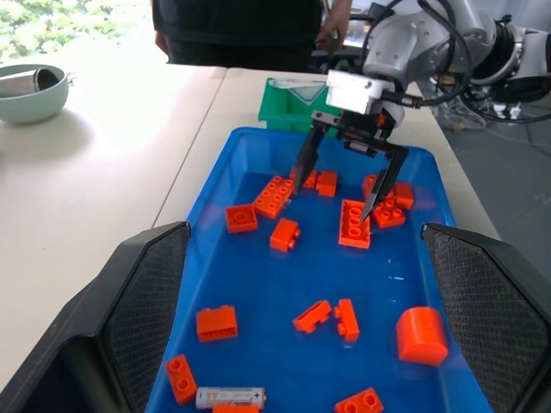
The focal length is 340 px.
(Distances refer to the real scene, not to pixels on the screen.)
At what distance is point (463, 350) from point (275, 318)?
20.8 cm

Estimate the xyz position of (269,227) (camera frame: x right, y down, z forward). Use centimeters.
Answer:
(-0.6, 2.0, 34.8)

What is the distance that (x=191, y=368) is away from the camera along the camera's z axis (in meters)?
0.243

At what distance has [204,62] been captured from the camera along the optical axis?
845 millimetres

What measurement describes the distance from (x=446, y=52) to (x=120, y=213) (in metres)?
0.368

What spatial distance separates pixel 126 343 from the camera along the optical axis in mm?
63

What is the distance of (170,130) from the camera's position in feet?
1.666

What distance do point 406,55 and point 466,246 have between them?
0.266 metres

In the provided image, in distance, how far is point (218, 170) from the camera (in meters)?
0.329

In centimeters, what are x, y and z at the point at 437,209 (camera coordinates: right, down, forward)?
(14.8, 0.1, 30.8)

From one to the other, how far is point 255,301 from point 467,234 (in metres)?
0.222

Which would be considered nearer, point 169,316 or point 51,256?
point 169,316

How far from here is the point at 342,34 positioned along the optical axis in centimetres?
91.8

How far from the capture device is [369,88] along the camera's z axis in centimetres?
26.9

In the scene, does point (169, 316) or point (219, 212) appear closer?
point (169, 316)

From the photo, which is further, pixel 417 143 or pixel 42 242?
pixel 417 143

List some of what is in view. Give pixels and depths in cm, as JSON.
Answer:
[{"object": "six-stud brick", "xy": [355, 224], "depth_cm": 34.3}]

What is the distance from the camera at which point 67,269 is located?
1.040 feet
